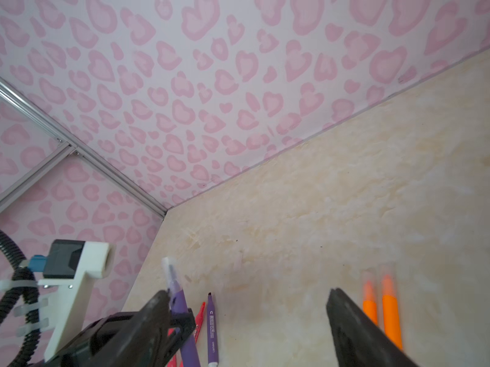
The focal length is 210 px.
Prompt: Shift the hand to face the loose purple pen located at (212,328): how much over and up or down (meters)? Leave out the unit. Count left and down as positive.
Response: [0.061, 0.298]

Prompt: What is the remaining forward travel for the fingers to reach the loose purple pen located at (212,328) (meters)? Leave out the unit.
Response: 0.163

